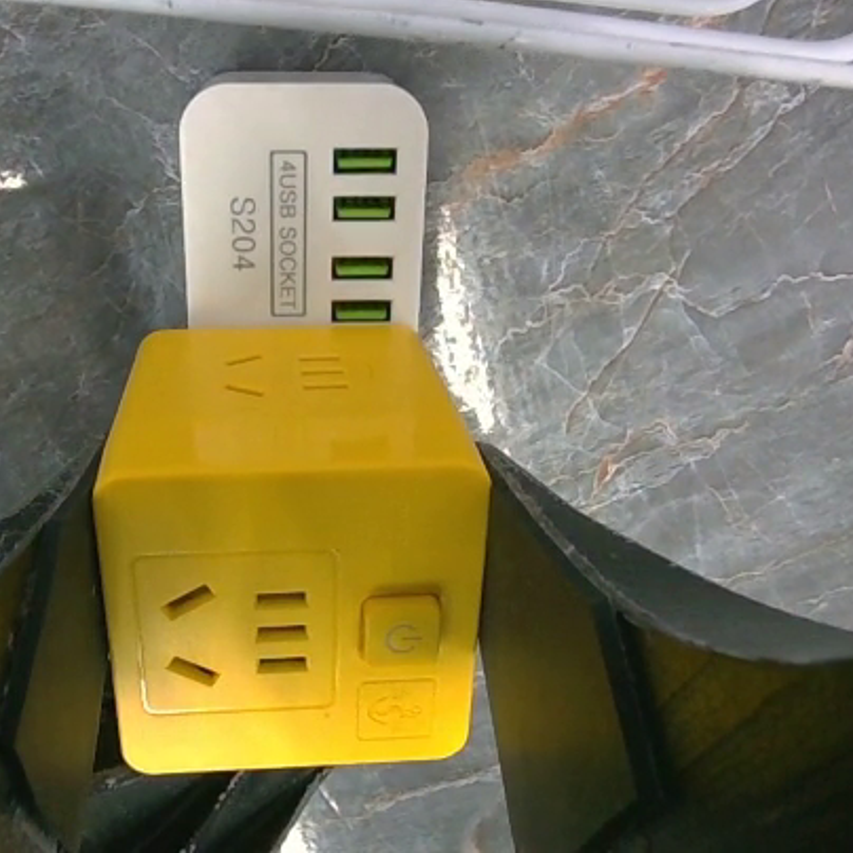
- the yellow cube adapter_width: 56mm
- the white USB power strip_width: 48mm
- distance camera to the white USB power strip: 163mm
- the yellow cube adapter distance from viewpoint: 120mm
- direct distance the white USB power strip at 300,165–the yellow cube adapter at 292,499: 72mm
